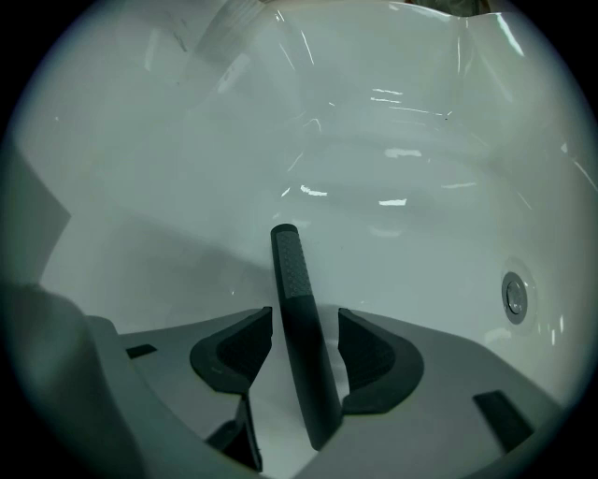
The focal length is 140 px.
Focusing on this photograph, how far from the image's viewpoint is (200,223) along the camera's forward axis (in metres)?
0.19
